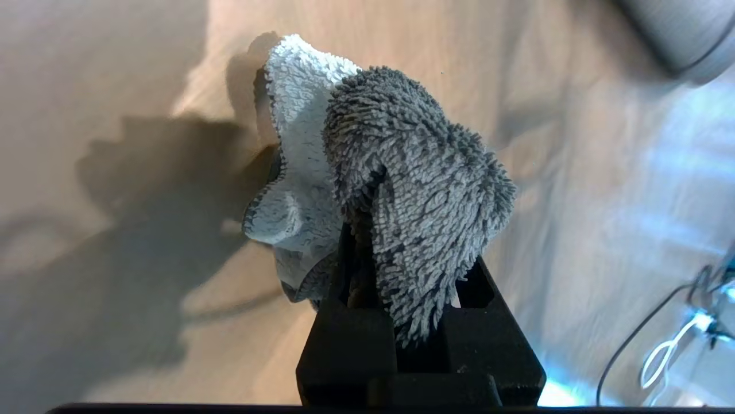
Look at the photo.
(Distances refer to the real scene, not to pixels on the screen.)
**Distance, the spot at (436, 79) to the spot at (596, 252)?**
40.0 centimetres

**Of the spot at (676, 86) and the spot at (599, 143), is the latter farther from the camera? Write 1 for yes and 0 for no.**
0

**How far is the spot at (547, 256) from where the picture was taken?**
42.9 centimetres

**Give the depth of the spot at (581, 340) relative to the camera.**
59.6 centimetres

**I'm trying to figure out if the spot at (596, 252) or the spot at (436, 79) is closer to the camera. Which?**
the spot at (436, 79)

